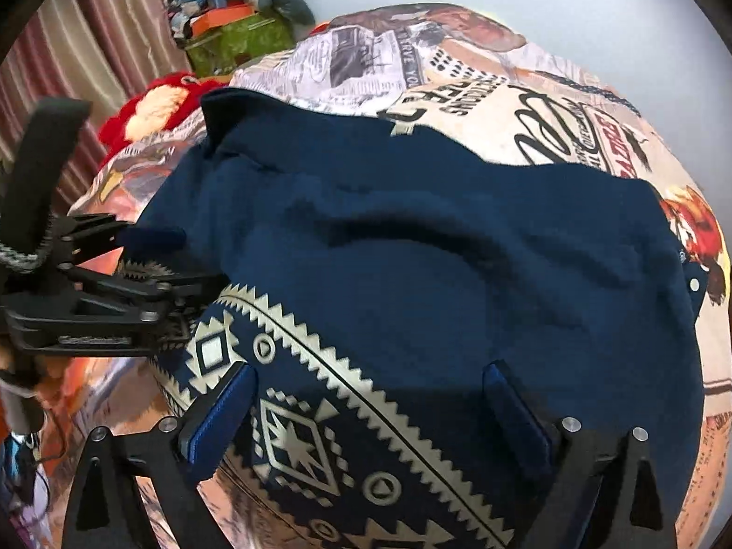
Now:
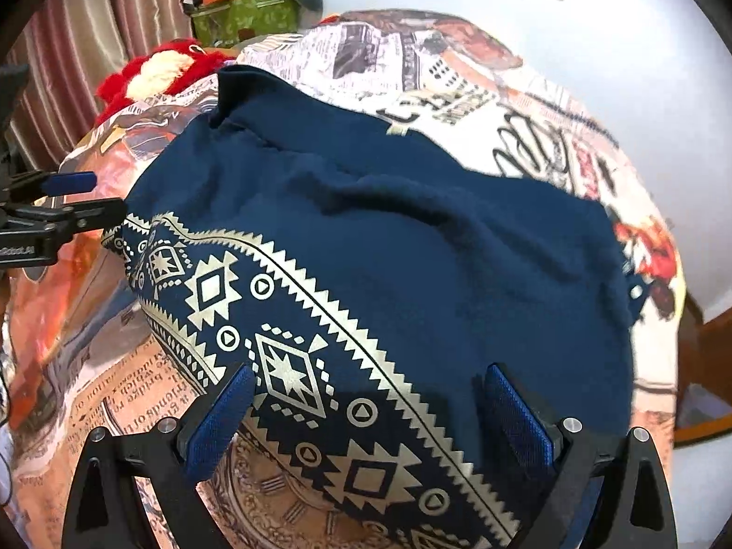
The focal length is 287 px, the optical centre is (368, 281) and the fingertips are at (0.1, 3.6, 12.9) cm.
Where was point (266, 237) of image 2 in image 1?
[260, 290]
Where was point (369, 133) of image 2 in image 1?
[371, 138]
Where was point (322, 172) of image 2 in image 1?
[321, 199]
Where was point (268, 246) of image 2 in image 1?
[263, 301]
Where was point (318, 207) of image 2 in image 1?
[321, 239]
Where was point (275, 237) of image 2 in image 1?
[270, 288]
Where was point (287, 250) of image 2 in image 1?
[284, 303]
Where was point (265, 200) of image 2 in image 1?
[265, 235]
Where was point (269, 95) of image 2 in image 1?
[260, 114]
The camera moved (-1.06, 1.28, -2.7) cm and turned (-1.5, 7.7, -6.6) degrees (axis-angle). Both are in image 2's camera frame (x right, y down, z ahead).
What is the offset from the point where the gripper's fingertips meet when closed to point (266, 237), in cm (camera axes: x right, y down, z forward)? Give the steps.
Match in image 1: (260, 290)
Lens distortion: small
With the camera's turn undone = (260, 290) rotated by (1.5, -7.7, 6.6) degrees = (213, 267)
Parallax in x = 213 - 266 = -53 px
Pixels from centre = 213 - 368 = -155 px
Depth = (focal length * move right - pixels from centre * move ahead) / parallax = (287 * (-1.06) - (-155) * (-2.7)) / (-53) = (-304.22 - 418.5) / (-53) = -722.72 / (-53) = 13.6 cm
Right of the camera ~ -5.1 cm
Down from the camera ~ -2.2 cm
From the fingertips = (right, down, depth) - fingertips = (-5.1, -2.2, 13.6) - (0.1, 3.6, 12.9) = (-5.2, -5.8, 0.7) cm
Would the fingertips close on that exact spot? no
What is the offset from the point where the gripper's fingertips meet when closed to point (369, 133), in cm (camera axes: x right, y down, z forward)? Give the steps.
Match in image 1: (371, 138)
Lens distortion: too large to triangulate
Estimated depth ~ 20.4 cm
Right of the camera ~ 0.1 cm
Down from the camera ~ -11.7 cm
From the fingertips = (right, down, depth) - fingertips = (0.1, -11.7, 20.4) - (0.1, 3.6, 12.9) = (0.0, -15.3, 7.5) cm
Would the fingertips close on that exact spot? no
